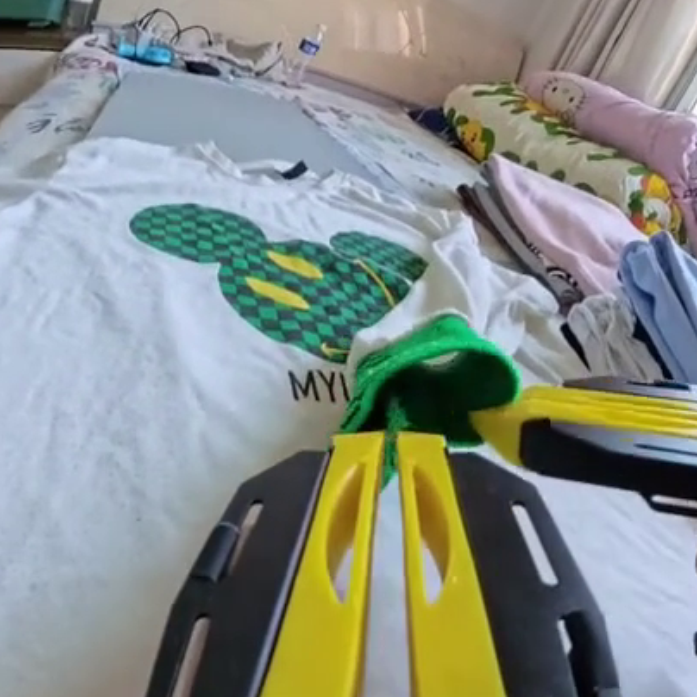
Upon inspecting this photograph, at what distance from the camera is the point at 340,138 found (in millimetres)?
1100

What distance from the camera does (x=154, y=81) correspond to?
1.061m

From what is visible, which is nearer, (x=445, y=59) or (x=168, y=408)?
(x=168, y=408)

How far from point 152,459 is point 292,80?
5.898ft

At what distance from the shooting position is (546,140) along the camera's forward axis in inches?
56.40

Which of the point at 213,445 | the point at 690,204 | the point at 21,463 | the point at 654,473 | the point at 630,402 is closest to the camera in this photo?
the point at 654,473

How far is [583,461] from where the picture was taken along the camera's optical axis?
0.423 feet

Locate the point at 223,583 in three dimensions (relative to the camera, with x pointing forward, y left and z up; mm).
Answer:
(76, 23, -40)

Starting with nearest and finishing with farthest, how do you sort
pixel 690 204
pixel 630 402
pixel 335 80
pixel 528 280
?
pixel 630 402
pixel 528 280
pixel 690 204
pixel 335 80

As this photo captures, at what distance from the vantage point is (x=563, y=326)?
22.20 inches

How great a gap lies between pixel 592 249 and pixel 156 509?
0.731m

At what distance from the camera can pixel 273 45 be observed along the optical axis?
5.171 feet

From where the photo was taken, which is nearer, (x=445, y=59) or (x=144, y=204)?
(x=144, y=204)

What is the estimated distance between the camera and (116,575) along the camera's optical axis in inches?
6.32

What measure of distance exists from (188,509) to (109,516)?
34 mm

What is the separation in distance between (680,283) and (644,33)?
1.947 m

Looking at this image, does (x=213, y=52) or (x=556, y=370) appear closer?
(x=556, y=370)

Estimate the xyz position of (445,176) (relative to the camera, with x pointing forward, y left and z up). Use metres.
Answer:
(1.135, -0.228, 0.420)

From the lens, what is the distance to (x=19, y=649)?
0.123 metres

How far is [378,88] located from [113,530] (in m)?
2.414

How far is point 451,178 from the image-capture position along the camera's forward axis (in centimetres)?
114.3

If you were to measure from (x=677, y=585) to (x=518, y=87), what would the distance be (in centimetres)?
207.7

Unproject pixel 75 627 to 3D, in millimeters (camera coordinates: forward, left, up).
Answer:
(138, 100, -94)
